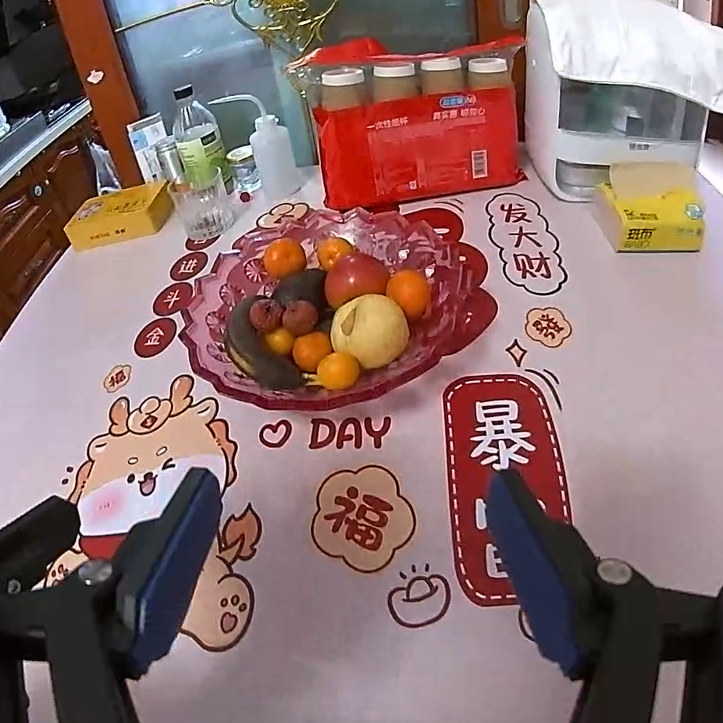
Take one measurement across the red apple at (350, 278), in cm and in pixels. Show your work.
Real size ~ 6.3 cm
Edge pixels: (324, 287), (386, 268)
Size in the image = sqrt((386 - 324)**2 + (287 - 268)**2) = 65 px
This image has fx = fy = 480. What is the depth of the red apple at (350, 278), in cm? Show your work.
Depth = focal length * real size / size in the image = 480 * 6.3 / 65 = 46.5 cm
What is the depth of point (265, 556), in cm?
33.9
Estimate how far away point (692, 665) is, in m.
0.062
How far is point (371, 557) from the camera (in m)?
0.330
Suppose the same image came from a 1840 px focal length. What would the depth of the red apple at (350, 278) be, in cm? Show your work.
Depth = focal length * real size / size in the image = 1840 * 6.3 / 65 = 178.3 cm
